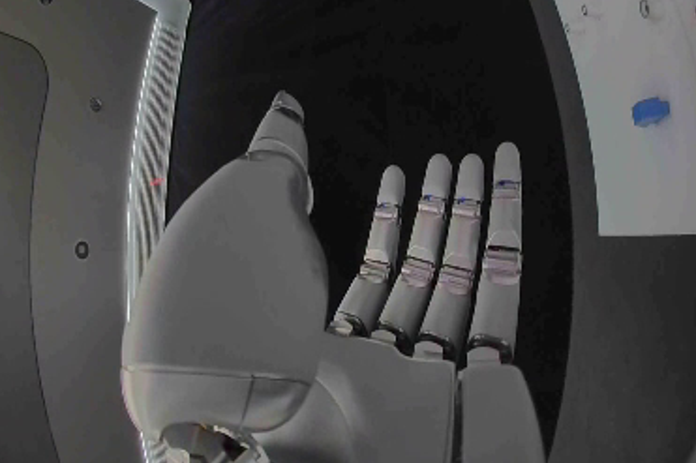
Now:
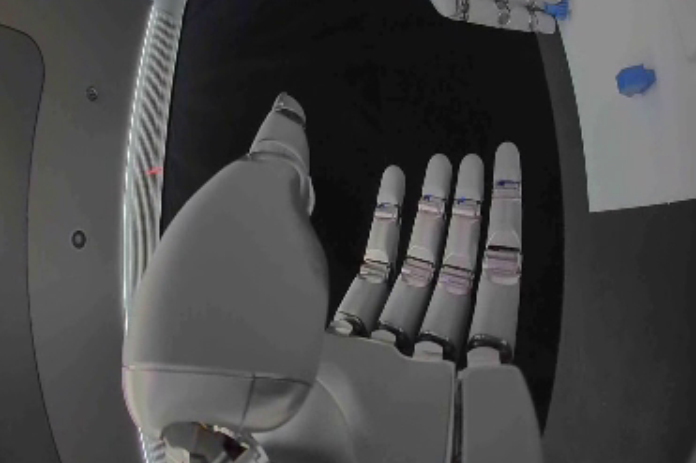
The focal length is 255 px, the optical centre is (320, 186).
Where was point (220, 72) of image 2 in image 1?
[224, 83]
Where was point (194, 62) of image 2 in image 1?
[198, 74]
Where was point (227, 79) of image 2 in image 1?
[232, 91]
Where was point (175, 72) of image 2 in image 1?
[179, 83]
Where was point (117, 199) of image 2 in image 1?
[121, 210]
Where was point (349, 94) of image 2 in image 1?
[354, 107]
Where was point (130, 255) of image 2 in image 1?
[134, 266]
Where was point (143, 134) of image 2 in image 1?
[147, 144]
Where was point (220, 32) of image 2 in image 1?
[224, 44]
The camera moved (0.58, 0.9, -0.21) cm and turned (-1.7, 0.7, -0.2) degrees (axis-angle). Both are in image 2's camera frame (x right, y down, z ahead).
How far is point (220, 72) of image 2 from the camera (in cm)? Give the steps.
Same point in image 1: (224, 83)
Lens distortion: too large to triangulate
Depth ~ 103.5 cm
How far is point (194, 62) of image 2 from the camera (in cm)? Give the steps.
Same point in image 1: (198, 74)
Lens distortion: too large to triangulate
Depth ~ 118.9 cm
